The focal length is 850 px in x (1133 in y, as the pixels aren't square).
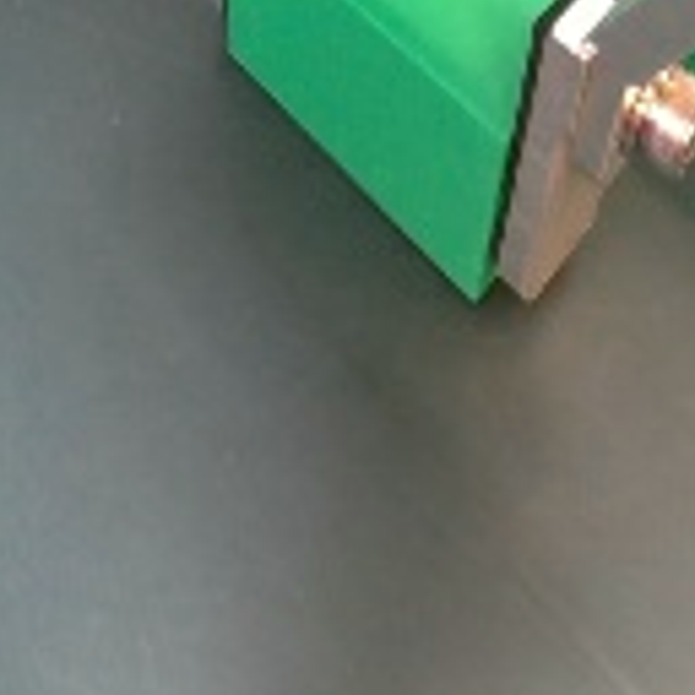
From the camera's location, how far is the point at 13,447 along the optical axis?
12.9cm

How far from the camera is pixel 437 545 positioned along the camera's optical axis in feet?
0.412

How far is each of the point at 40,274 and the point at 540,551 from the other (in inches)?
3.42

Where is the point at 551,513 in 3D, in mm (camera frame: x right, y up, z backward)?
(30, -18, -128)

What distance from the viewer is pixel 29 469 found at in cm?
12.8

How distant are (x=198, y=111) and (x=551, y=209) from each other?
67mm

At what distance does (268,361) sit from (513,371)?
3.9 cm

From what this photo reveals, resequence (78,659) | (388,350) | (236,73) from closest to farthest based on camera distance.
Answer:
(78,659)
(388,350)
(236,73)

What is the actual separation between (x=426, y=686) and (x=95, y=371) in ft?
0.203

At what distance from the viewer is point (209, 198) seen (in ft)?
0.487

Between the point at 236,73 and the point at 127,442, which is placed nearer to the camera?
the point at 127,442

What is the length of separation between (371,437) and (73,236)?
5.8cm

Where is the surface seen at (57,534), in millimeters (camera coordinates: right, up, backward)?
(-42, -20, -124)

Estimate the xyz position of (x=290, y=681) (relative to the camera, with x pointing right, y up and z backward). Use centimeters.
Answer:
(-0.8, -3.4, -11.7)

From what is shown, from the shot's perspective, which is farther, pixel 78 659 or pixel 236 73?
pixel 236 73

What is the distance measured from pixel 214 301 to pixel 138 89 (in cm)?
4.0

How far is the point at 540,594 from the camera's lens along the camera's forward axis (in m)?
0.123

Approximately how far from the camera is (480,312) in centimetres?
14.1

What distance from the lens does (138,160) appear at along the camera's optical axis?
0.151 metres

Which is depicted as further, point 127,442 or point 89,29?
point 89,29

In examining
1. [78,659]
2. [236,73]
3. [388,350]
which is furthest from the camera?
[236,73]

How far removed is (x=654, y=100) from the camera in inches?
4.41

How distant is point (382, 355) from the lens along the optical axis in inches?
5.41
